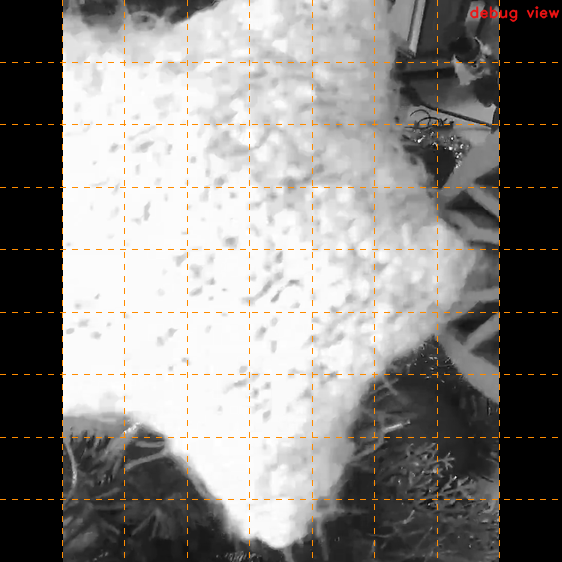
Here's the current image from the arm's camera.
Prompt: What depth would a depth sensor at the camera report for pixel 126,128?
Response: About 7.6 centimeters

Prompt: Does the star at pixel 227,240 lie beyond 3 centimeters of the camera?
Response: Yes

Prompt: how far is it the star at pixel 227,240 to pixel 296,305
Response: About 1.4 centimeters

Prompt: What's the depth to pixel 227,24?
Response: About 8.1 centimeters

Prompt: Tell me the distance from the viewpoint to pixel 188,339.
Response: About 7.6 centimeters

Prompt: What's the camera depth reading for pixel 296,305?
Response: About 7.6 centimeters

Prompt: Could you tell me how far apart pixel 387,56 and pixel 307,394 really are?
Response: About 6.5 centimeters

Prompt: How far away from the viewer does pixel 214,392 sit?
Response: About 7.8 centimeters

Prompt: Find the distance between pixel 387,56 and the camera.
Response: About 9.2 centimeters

